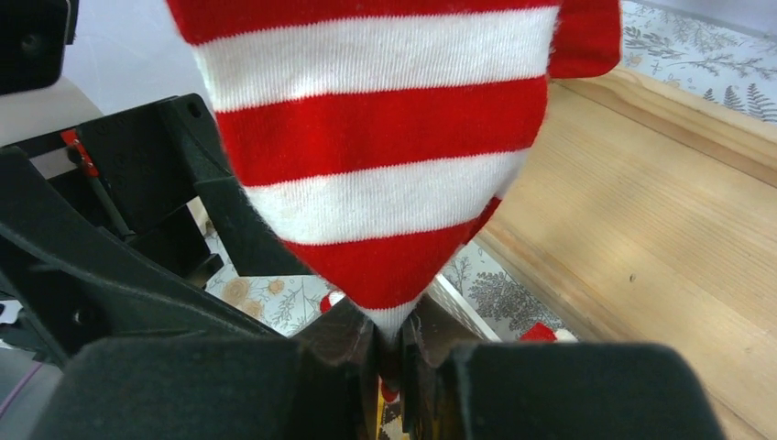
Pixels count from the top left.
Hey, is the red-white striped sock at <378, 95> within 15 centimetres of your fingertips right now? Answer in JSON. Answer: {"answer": true}
